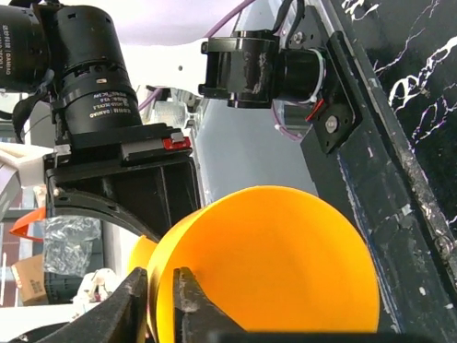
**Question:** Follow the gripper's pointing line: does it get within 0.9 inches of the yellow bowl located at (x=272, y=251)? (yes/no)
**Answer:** No

